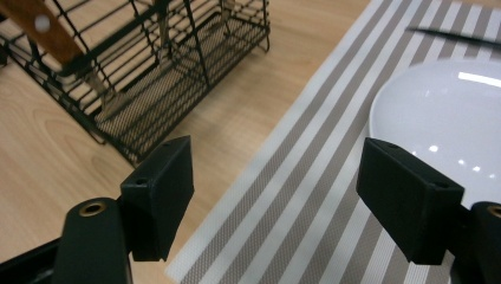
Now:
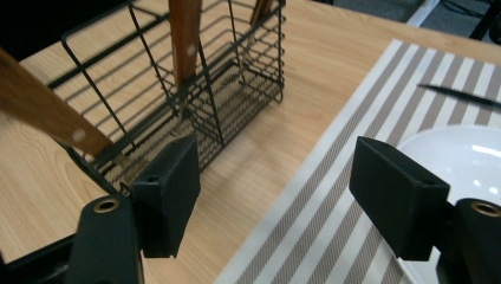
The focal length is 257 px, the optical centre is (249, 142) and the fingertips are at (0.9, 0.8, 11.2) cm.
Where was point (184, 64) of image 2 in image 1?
out of view
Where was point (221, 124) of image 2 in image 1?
[208, 72]
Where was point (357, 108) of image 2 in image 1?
[346, 52]
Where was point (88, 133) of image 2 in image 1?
[52, 24]
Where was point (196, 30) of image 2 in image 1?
out of view
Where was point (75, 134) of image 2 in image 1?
[37, 20]
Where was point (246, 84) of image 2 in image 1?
[230, 35]
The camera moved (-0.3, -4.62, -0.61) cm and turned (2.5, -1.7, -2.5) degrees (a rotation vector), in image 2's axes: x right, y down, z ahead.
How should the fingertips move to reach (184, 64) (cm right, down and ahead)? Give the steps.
In image 1: out of view, so can't triangulate
Estimated depth ≈ 15.3 cm
Right of the camera = (x - centre x) * depth / focal length = (184 - 249) * 15.3 / 257 = -3.9 cm
Down from the camera = (y - centre y) * depth / focal length = (64 - 142) * 15.3 / 257 = -4.6 cm
From the fingertips = (right, down, depth) - fingertips = (-3.9, -4.6, 15.3) - (0.9, 0.8, 11.2) = (-4.8, -5.4, 4.1) cm
If I closed now, would that point be between the fingertips? no
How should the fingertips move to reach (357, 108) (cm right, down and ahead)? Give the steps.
In image 1: (346, 52)
Lens distortion: small
Corrected for the turn = (346, 52) rotated by (-2.5, 1.7, 2.5) degrees = (357, 68)
Parallax in y = 68 - 108 = -40 px
Pixels from centre = 68 - 142 = -74 px
Depth = (focal length * move down - pixels from centre * move ahead) / parallax = (257 * (-4.62) - (-74) * (-0.61)) / (-40) = (-1187.34 - 45.14) / (-40) = -1232.48 / (-40) = 30.8 cm
Right of the camera = (x - centre x) * depth / focal length = (357 - 249) * 30.8 / 257 = 12.9 cm
Down from the camera = (y - centre y) * depth / focal length = (108 - 142) * 30.8 / 257 = -4.1 cm
From the fingertips = (right, down, depth) - fingertips = (12.9, -4.1, 30.8) - (0.9, 0.8, 11.2) = (12.0, -4.9, 19.6) cm
If I closed now, would that point be between the fingertips? no
